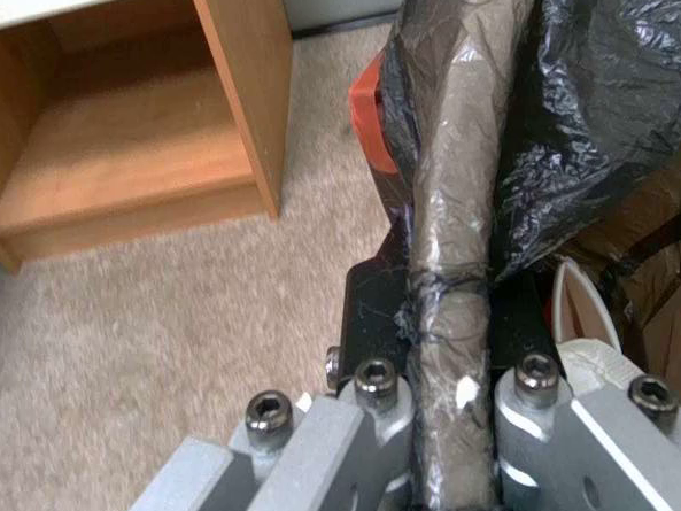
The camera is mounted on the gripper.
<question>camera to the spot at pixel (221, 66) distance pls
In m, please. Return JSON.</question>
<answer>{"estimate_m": 0.628}</answer>
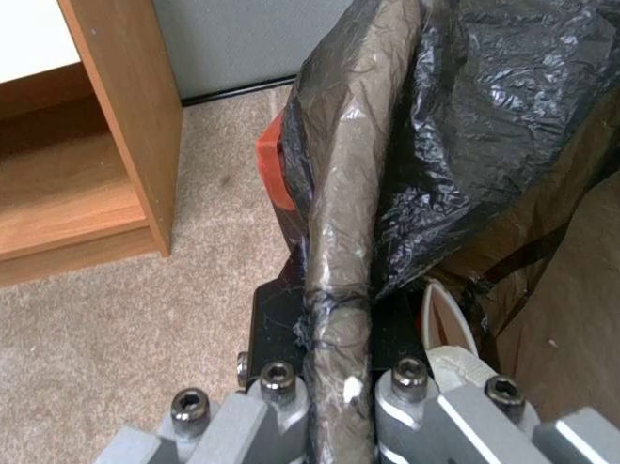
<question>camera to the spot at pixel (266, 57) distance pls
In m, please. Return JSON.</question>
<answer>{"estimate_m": 0.921}</answer>
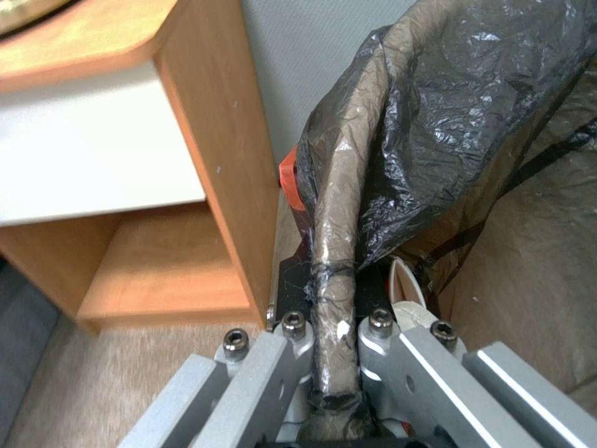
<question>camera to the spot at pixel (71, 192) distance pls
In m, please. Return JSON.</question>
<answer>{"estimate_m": 0.412}</answer>
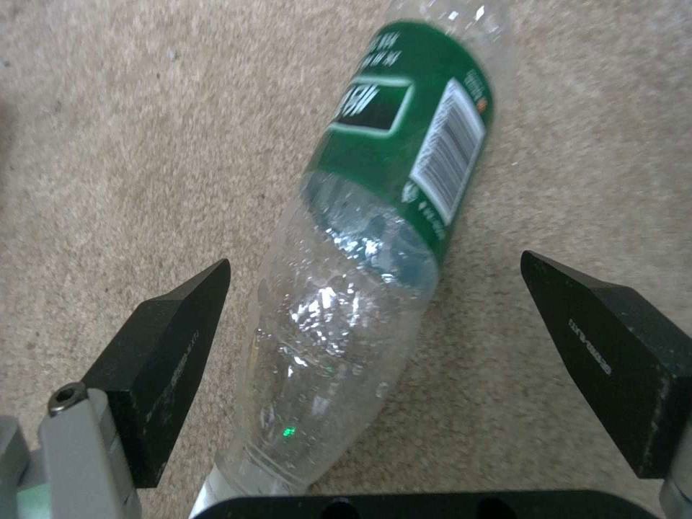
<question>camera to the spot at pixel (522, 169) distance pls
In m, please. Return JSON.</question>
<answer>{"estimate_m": 0.177}</answer>
